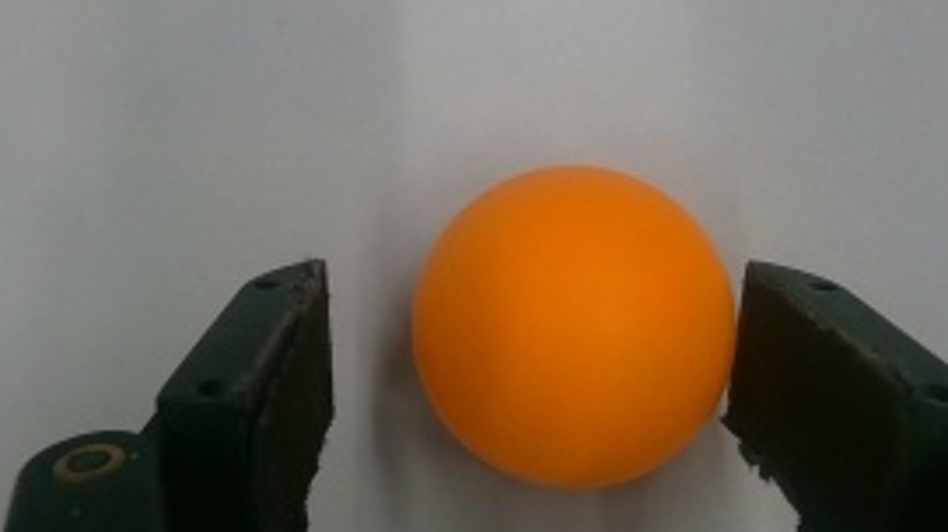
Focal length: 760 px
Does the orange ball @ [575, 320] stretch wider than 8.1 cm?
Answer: no
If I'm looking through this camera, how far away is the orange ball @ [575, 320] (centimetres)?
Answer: That's 8.6 cm.
